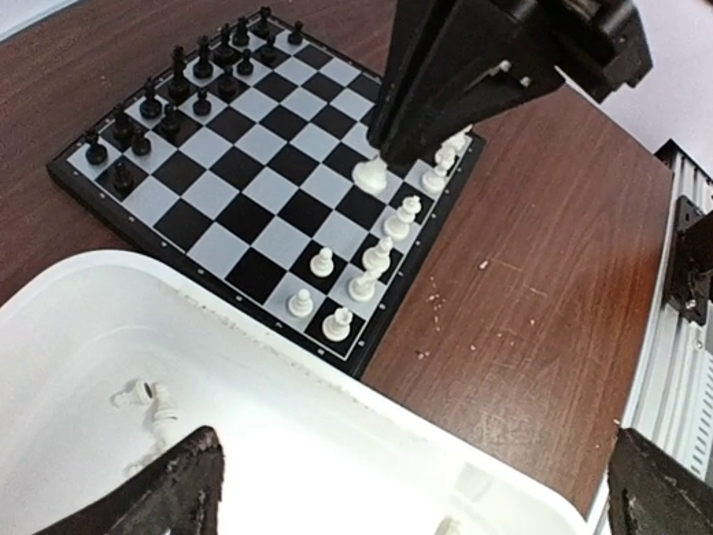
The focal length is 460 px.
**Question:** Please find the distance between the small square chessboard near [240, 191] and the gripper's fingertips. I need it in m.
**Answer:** Close to 0.274 metres.

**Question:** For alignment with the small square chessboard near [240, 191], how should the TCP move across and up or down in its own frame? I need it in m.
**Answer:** Move 0.130 metres left and 0.026 metres down.

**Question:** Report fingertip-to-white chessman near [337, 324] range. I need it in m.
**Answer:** Roughly 0.187 metres.

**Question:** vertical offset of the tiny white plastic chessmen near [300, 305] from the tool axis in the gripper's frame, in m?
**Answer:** Move 0.080 metres down.

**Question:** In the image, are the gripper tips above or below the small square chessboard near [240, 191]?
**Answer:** The gripper tips appear below the small square chessboard near [240, 191] in the image.

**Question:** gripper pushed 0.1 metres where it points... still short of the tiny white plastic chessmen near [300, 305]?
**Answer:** Yep.

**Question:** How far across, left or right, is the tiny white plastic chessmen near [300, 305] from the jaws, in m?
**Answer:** 0.075 metres left, more or less.

